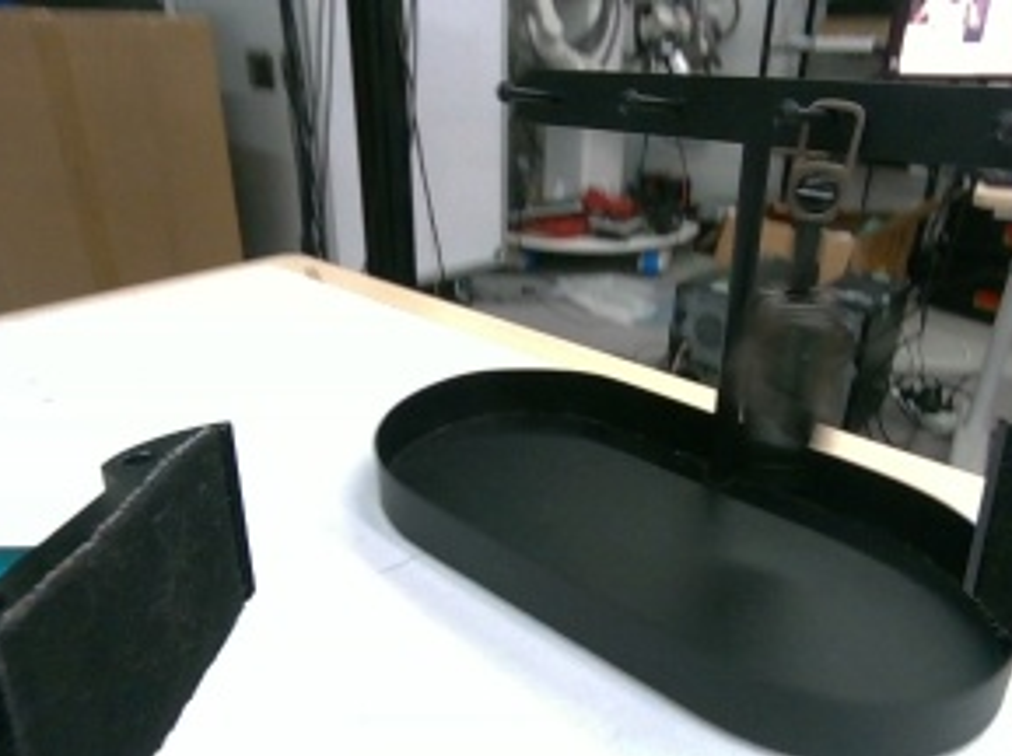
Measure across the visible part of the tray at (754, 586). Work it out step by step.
Real size ≈ 28.8 cm
Edge pixels: (377, 444), (1007, 680)
Apparent size = √((1007 - 377)² + (680 - 444)²) = 673 px
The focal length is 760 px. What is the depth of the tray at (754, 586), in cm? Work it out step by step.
Distance from the camera = focal length × real size / apparent size = 760 × 28.8 / 673 = 32.5 cm
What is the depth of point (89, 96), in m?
1.885
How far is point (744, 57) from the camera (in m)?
3.221
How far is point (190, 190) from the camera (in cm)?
217.5
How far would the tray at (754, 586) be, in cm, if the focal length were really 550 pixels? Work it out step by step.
Distance from the camera = focal length × real size / apparent size = 550 × 28.8 / 673 = 23.5 cm
